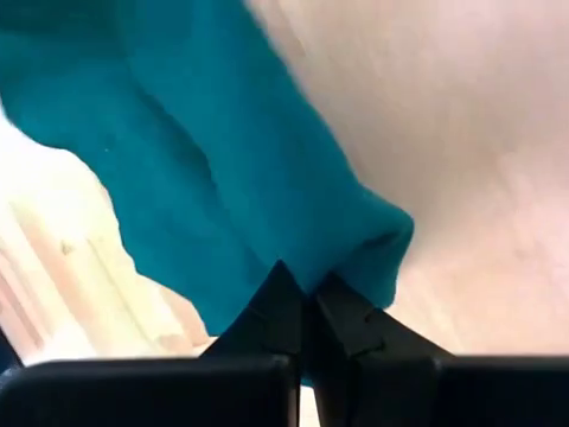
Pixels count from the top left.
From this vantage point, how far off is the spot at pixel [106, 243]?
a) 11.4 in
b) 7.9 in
a)
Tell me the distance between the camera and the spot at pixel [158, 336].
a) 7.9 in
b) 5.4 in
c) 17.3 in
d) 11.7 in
d)
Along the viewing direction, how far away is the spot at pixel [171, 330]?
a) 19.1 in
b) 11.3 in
b)
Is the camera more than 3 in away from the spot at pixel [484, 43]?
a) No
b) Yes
b)
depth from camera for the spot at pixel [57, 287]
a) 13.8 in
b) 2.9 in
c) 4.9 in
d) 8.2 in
a)
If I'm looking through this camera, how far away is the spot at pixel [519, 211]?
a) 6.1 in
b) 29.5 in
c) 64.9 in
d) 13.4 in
a)
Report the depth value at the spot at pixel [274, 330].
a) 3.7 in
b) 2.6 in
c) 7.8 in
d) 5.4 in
b)
